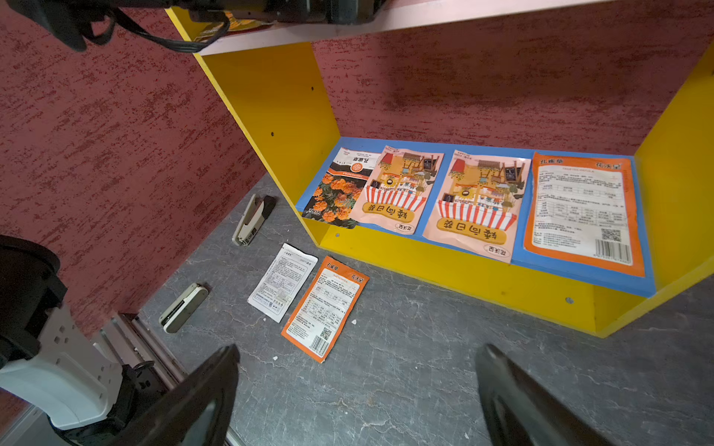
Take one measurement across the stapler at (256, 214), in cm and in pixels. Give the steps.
Physical span ≈ 14.5 cm
Opposite edges: (242, 245), (266, 195)
Span in pixels = √((266 − 242)² + (245 − 195)²) = 55 px
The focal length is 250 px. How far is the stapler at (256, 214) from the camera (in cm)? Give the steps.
Depth = focal length × physical span / span in pixels = 250 × 14.5 / 55 = 65.9 cm
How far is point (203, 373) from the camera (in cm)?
7.8
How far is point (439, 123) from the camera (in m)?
0.64
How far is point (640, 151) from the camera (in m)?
0.34
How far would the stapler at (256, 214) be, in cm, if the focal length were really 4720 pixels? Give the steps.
Depth = focal length × physical span / span in pixels = 4720 × 14.5 / 55 = 1244.4 cm
